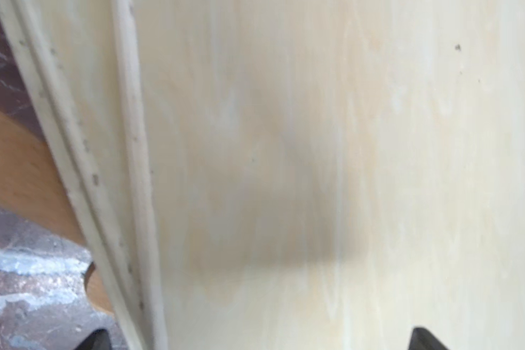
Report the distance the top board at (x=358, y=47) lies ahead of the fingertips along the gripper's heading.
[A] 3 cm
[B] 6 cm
B
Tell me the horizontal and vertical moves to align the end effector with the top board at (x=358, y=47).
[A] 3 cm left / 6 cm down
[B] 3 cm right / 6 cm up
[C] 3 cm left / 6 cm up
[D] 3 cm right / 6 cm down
B
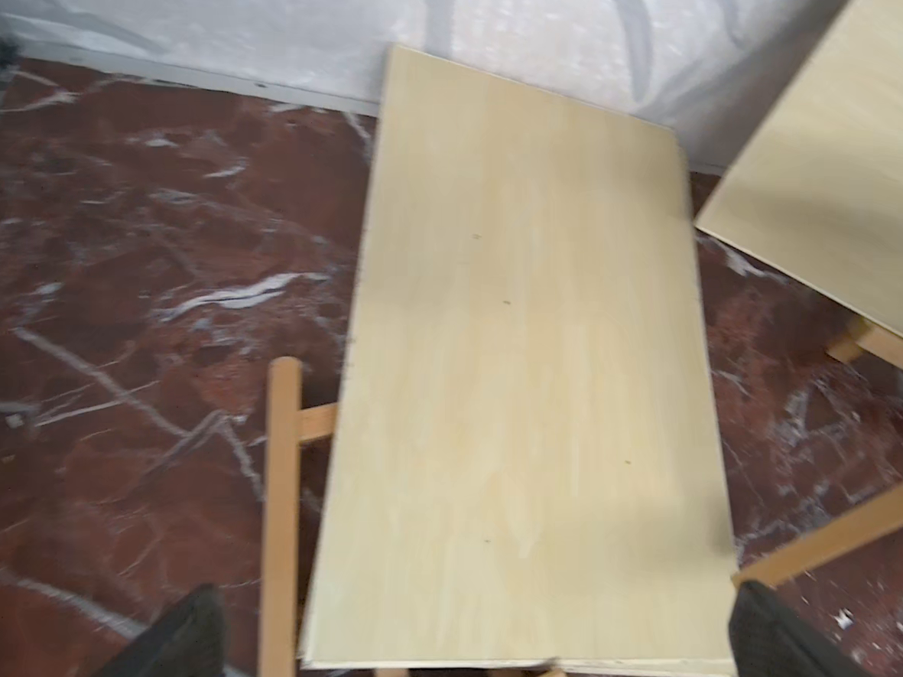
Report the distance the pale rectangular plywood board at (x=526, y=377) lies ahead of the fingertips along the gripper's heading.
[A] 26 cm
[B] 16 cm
A
